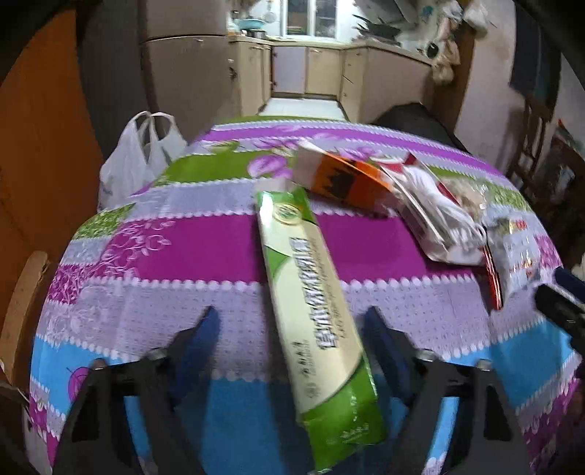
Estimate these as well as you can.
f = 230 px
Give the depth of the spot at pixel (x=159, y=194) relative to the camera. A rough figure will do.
About 0.20 m.
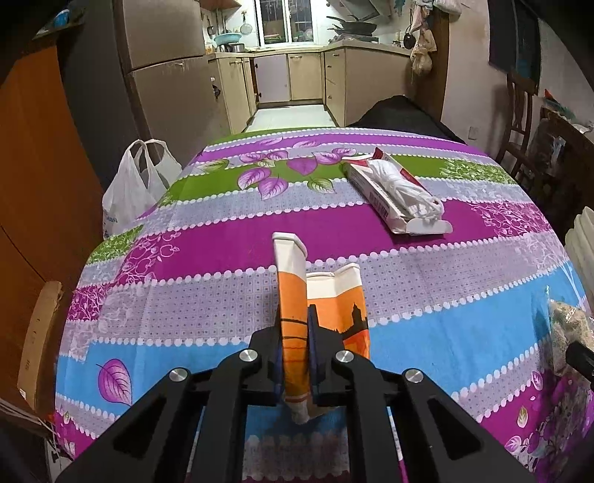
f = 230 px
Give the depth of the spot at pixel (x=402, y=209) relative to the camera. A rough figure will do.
About 0.18 m.
